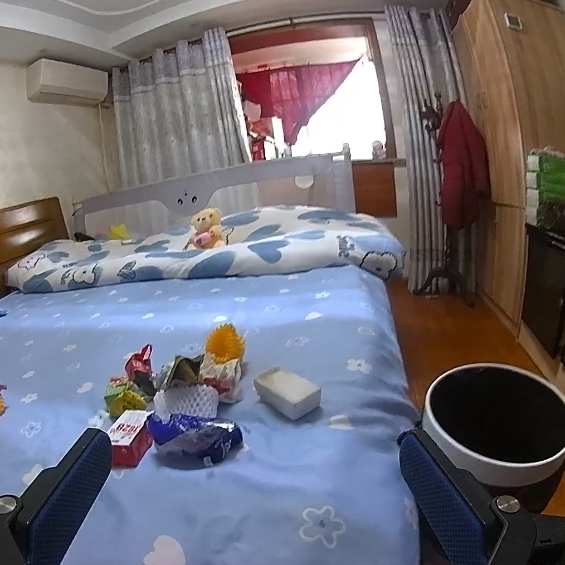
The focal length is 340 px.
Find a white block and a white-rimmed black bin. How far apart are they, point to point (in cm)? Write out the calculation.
White block: at (288, 391), depth ≈ 40.8 cm
White-rimmed black bin: at (497, 423), depth ≈ 38.5 cm
Gap across the image ≈ 31.0 cm
Depth gap = 40.8 - 38.5 = 2.3 cm
Straight-line distance = sqrt(gap across the image^2 + depth gap^2) = sqrt(31.0^2 + 2.3^2) = 31.1 cm
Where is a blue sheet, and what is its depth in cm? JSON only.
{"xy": [247, 534], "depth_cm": 26.2}
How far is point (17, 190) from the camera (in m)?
1.715
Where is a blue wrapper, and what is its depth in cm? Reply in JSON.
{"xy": [194, 434], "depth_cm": 34.6}
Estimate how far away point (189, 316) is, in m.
0.897
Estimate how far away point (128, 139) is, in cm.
241.5
